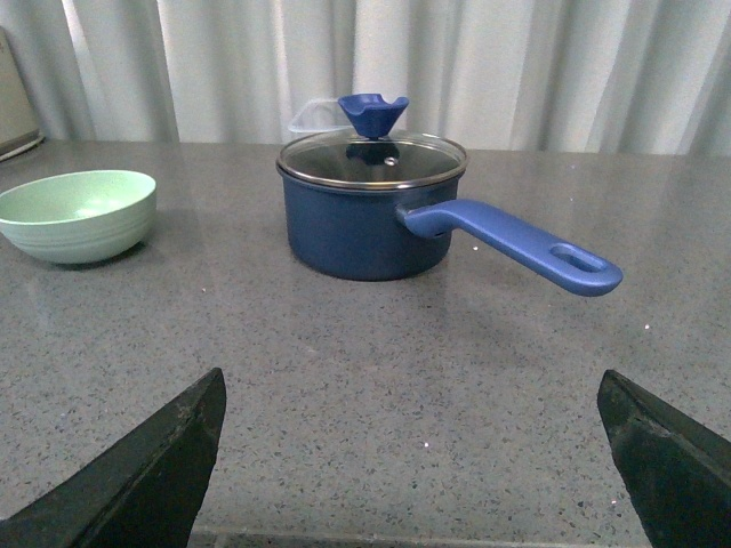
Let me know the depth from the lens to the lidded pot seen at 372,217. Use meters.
0.360 meters

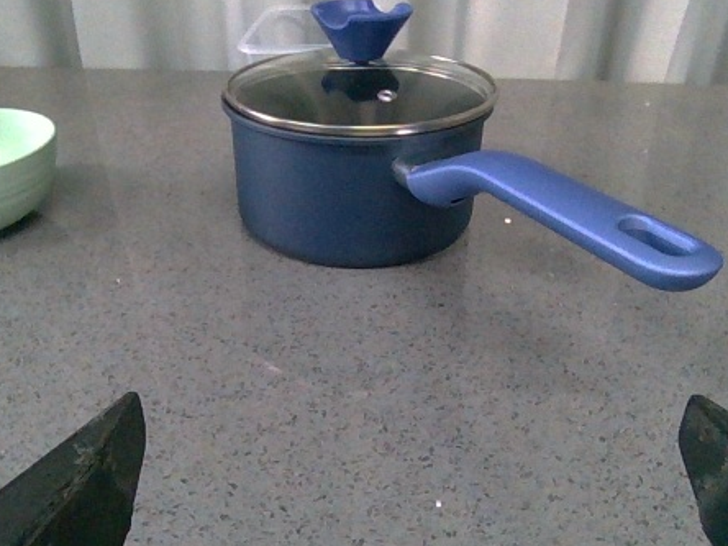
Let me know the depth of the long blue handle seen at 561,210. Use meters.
0.255 meters

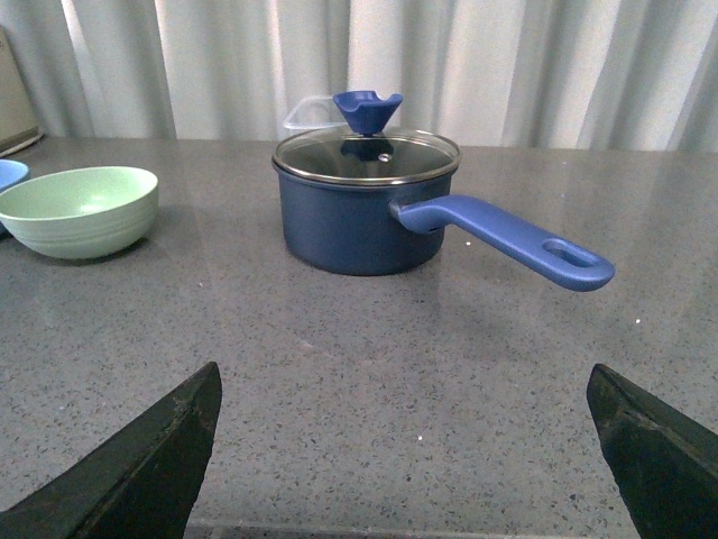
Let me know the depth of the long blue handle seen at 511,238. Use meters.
0.252 meters

